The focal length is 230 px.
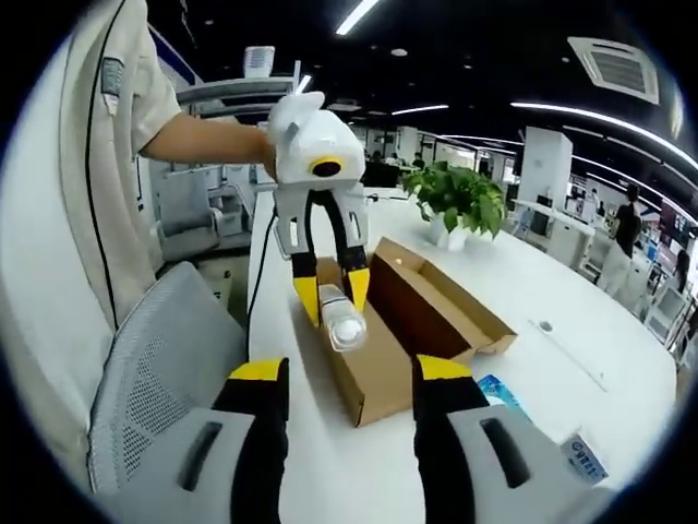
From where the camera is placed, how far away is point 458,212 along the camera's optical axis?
65.2cm

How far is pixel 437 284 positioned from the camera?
496 millimetres

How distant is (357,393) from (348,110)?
682.9 cm

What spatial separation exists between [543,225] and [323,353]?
5.007 meters

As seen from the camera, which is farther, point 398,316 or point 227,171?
point 227,171

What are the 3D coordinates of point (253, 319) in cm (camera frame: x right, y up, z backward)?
(-18.3, -11.6, -39.8)

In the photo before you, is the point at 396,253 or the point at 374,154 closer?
the point at 396,253

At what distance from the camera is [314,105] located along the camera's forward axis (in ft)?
0.515

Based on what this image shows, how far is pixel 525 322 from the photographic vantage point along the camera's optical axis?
1.303 feet

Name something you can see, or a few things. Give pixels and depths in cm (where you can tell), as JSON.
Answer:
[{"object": "potted plant", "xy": [464, 202], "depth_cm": 63.2}, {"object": "grey mesh chair", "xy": [147, 371]}, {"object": "white bench", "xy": [524, 360], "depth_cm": 30.3}, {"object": "pump bottle", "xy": [340, 323], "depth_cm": 16.2}, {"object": "open cardboard box", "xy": [376, 360], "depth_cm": 32.9}]

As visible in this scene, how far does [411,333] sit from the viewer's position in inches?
13.98

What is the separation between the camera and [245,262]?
7.029 feet

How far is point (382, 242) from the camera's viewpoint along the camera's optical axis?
480mm

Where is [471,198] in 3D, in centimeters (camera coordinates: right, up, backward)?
(37.3, 18.4, -62.0)

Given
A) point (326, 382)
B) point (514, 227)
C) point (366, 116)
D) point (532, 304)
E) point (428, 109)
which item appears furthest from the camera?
point (366, 116)

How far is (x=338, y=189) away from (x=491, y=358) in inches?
14.65

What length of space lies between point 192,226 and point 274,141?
1968mm

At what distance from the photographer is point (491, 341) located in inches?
13.52
